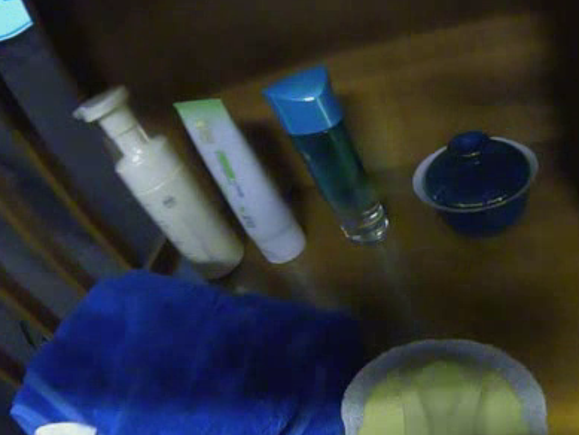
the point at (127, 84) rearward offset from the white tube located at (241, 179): 83mm
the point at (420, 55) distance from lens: 326mm
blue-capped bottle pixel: (331, 157)
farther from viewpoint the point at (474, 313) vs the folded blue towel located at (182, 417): The point at (474, 313)
